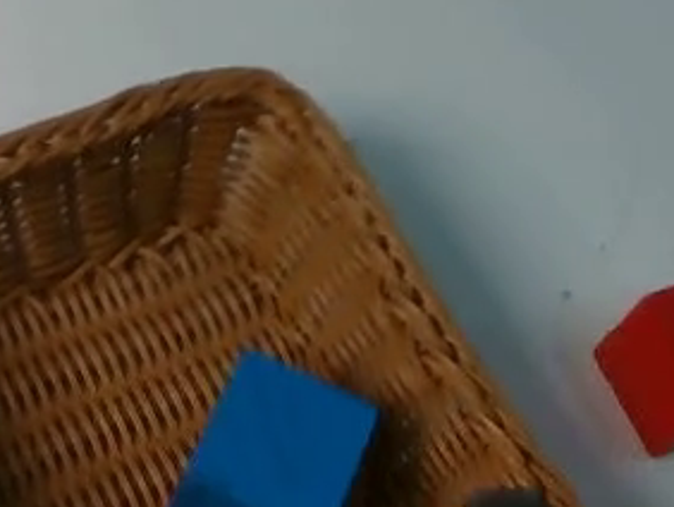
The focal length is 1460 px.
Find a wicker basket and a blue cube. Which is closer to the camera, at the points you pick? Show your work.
Wicker basket: at (13, 314), depth ≈ 52.2 cm
Blue cube: at (259, 501), depth ≈ 45.3 cm
Depths: 45.3 < 52.2
Answer: blue cube
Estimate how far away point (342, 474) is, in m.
0.465
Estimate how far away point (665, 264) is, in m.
0.623
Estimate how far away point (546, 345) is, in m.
0.587
